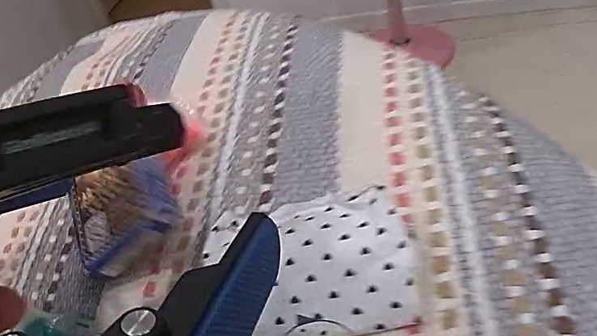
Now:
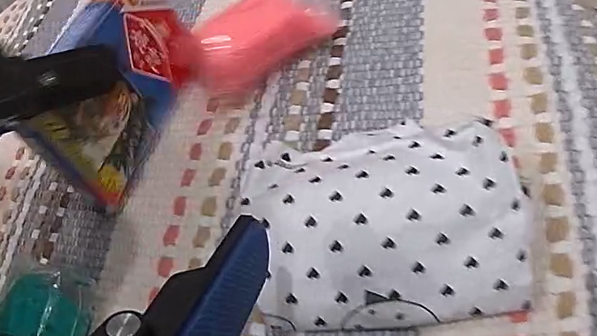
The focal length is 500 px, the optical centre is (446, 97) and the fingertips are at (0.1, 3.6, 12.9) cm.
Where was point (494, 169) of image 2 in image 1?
[385, 220]
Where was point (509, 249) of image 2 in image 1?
[399, 278]
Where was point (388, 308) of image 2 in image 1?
[315, 327]
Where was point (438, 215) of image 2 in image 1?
[345, 256]
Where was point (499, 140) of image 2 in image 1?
[392, 200]
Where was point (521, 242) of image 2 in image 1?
[408, 272]
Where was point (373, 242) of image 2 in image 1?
[299, 278]
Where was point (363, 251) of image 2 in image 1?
[292, 285]
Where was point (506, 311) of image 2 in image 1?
[402, 325]
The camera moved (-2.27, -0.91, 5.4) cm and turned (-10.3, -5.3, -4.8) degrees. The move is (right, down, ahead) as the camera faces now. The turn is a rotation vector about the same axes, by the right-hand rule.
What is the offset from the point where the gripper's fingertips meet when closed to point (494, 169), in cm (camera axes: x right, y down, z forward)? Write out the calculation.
Same point in image 1: (385, 220)
Lens distortion: small
Corrected for the turn = (385, 220) rotated by (10.3, 5.3, 4.8) degrees = (427, 124)
Shift in x = 427 - 494 = -67 px
Pixels from centre = 427 - 446 = -19 px
Depth = (focal length · move right - pixels from centre · move ahead) / shift = (500 · (-2.27) - (-19) · 5.4) / (-67) = (-1135 - (-102.6)) / (-67) = -1032.4 / (-67) = 15.4 cm
Right of the camera = (x - centre x) · depth / focal length = (494 - 446) · 15.4 / 500 = 1.5 cm
Down from the camera = (y - centre y) · depth / focal length = (169 - 97) · 15.4 / 500 = 2.2 cm
Offset = (right, down, depth) - fingertips = (1.5, 2.2, 15.4) - (0.1, 3.6, 12.9) = (1.4, -1.4, 2.5) cm
Is that point where the fingertips would close? no
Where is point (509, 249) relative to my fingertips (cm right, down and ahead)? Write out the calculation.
Same point in image 1: (399, 278)
Lens distortion: too large to triangulate
Estimated depth ≈ 13.7 cm
Right of the camera ≈ 1.8 cm
Down from the camera ≈ 4.4 cm
Offset = (right, down, depth) - fingertips = (1.8, 4.4, 13.7) - (0.1, 3.6, 12.9) = (1.7, 0.8, 0.8) cm
Is that point where the fingertips would close? maybe
